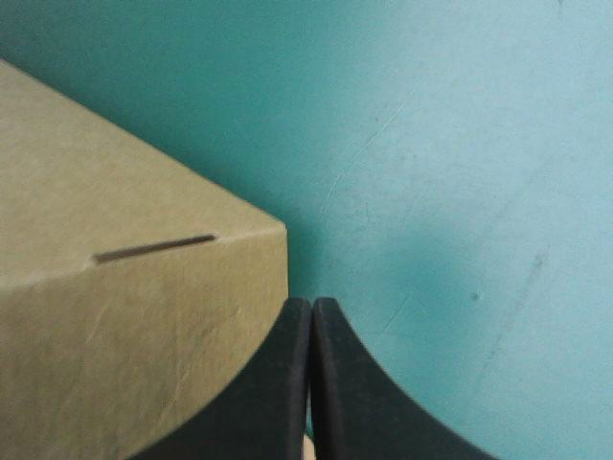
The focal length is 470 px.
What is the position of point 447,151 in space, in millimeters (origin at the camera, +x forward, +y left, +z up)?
(272, -81, 32)

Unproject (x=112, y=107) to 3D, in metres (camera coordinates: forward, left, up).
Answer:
(0.322, 0.130, 0.067)

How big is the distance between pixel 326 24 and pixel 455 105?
0.093 m

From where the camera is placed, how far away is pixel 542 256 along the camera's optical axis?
0.841 feet

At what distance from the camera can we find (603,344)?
0.809 ft

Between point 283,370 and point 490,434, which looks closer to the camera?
point 283,370

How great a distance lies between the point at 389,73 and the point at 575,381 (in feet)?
0.643

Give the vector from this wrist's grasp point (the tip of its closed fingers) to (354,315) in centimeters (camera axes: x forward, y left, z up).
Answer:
(15.6, -2.8, -3.1)

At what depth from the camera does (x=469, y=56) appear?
0.271 meters

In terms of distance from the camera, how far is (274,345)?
0.093m

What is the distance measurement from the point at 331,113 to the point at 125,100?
14.1 cm

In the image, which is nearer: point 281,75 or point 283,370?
point 283,370

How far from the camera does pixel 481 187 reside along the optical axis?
0.873 ft

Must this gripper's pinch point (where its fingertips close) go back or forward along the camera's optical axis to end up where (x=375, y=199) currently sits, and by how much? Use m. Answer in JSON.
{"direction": "forward", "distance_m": 0.157}

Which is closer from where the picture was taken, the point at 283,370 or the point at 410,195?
the point at 283,370

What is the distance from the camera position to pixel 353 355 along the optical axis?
0.296 ft

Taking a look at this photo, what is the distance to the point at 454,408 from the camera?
263mm

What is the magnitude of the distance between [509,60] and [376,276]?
0.466 feet

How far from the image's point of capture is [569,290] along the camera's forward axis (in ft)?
0.827

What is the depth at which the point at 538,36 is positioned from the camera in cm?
26.2

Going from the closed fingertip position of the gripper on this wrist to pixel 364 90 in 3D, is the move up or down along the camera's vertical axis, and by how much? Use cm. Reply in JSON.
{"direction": "up", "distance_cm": 10.3}

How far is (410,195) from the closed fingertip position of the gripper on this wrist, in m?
0.169

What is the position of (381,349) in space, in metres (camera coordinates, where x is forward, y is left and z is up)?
(0.274, -0.044, -0.082)

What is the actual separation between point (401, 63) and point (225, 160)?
123mm

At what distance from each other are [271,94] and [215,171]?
60 millimetres
